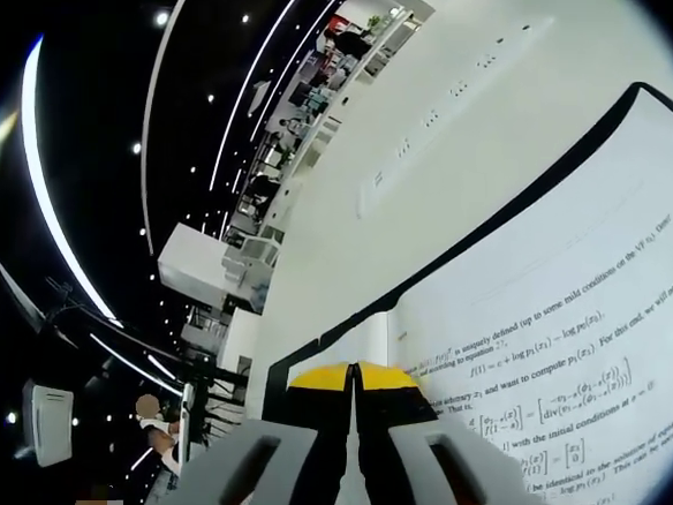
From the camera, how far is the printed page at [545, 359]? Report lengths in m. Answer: 0.046
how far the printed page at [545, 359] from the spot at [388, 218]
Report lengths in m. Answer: 0.163
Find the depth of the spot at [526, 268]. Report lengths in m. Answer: 0.066
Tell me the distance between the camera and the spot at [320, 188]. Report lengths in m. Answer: 0.538
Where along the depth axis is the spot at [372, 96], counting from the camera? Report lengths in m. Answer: 0.492
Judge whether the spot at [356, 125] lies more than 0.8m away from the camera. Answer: no
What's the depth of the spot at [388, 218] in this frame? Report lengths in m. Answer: 0.197
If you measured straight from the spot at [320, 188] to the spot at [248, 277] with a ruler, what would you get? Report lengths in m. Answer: 3.432
